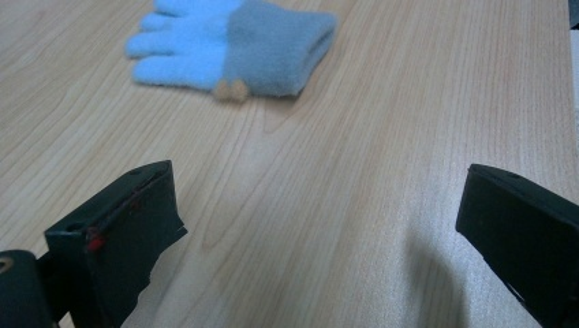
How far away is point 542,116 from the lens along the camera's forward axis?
132 mm

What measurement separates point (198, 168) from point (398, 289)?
3.78 inches

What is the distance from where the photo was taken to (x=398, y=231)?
0.112 m

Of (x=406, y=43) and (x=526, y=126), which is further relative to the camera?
(x=406, y=43)

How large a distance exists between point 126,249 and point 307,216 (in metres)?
0.069

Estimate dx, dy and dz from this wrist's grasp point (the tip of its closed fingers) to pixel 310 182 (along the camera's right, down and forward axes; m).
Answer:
(-0.001, 0.000, 0.013)

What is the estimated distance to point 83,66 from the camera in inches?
7.45

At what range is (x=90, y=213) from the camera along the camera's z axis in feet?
0.198

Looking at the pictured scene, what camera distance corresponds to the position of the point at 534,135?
0.127m

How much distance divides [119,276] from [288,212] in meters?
0.068

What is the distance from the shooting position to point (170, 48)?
17.5 centimetres

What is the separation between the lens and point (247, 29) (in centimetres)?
16.4

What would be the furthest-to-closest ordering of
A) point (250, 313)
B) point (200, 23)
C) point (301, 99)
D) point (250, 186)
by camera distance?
point (200, 23), point (301, 99), point (250, 186), point (250, 313)

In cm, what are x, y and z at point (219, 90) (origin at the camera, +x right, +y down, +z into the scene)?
(-3.7, -3.8, 15.5)

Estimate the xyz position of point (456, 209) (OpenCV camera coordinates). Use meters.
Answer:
(0.065, 0.018, 0.114)

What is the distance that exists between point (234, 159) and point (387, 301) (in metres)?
0.085

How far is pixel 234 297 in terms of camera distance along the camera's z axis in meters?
0.106

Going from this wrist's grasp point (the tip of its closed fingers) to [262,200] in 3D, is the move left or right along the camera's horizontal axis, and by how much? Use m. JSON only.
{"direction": "left", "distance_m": 0.021}

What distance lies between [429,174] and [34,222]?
174 millimetres

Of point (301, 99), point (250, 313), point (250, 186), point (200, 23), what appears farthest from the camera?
point (200, 23)

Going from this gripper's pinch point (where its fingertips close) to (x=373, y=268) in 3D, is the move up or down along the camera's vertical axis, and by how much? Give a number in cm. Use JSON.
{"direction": "down", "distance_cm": 3.0}

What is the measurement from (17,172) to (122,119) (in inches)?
2.20

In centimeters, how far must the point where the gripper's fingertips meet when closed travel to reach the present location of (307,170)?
1.8

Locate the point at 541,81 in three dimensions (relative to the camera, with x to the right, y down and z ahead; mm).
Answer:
(122, -40, 142)

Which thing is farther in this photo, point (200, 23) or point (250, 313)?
point (200, 23)

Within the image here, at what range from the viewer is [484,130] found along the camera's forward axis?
131 mm

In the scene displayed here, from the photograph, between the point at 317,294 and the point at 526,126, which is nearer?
the point at 317,294
